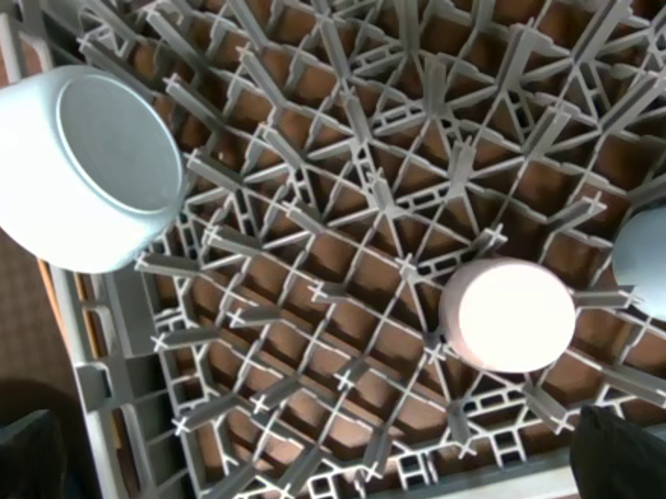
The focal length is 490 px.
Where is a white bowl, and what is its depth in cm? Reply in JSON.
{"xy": [69, 143], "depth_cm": 23.8}
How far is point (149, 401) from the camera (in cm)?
36.6
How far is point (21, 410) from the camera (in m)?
0.425
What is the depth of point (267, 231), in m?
0.382
